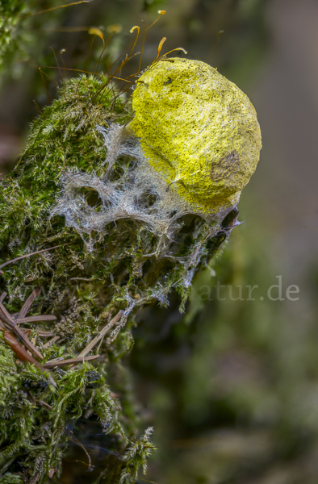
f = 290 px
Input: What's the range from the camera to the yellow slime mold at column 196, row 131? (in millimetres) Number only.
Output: 72
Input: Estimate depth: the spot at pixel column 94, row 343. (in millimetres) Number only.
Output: 91
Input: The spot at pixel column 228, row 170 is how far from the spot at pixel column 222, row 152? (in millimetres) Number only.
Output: 5
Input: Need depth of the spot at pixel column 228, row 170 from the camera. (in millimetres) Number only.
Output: 72
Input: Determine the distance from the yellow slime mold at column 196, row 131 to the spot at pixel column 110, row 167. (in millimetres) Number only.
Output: 28
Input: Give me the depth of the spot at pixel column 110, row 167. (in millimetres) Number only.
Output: 86
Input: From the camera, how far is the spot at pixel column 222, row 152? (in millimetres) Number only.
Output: 71
